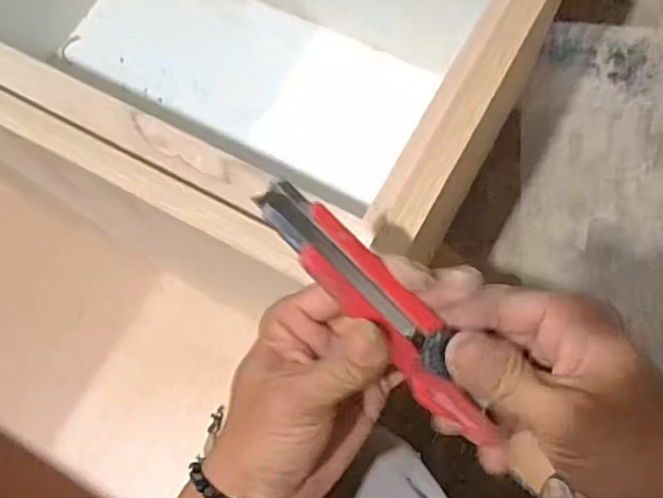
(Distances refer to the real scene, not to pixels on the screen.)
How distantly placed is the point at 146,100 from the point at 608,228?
615 millimetres

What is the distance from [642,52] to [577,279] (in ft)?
1.12

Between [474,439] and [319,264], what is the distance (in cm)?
11.1

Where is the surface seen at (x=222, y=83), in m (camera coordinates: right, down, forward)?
(-0.148, -0.225, 0.842)

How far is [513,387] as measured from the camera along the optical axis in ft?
0.87

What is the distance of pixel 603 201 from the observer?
0.79 m

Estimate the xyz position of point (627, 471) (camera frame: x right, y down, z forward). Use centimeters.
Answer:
(11.8, 8.8, 24.9)

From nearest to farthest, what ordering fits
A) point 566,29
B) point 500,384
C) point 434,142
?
point 500,384, point 434,142, point 566,29

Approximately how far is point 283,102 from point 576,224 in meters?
0.41

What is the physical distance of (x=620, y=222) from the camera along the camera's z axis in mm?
778

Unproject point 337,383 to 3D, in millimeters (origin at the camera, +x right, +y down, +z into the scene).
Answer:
(2, 59, 273)

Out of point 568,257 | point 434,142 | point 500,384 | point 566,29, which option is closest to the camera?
point 500,384

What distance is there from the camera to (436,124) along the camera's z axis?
0.42 m

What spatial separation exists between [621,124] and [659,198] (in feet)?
0.36

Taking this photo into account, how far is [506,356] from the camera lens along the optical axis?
0.27m

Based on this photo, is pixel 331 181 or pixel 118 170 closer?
pixel 118 170

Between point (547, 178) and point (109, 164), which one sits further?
point (547, 178)

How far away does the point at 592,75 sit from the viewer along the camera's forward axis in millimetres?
843

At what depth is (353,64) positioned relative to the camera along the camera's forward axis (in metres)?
0.81

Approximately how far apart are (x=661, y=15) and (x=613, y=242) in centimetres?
34.9

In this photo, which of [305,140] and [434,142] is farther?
[305,140]

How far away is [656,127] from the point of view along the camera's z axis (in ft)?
2.70

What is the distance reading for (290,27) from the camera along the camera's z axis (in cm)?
84.8
